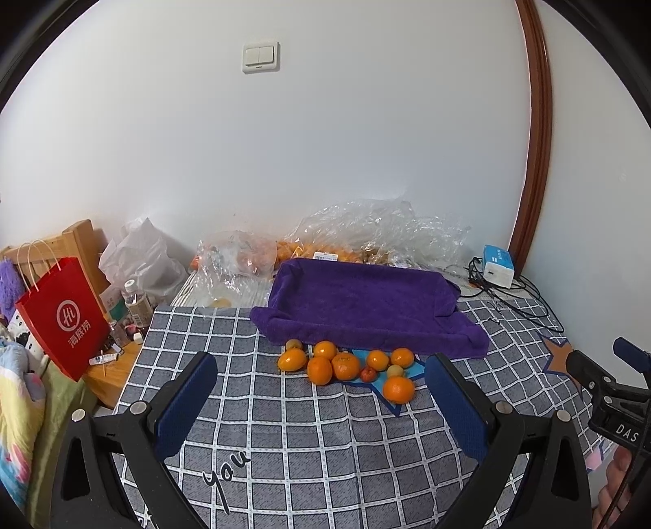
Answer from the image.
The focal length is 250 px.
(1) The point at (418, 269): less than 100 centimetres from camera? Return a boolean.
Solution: true
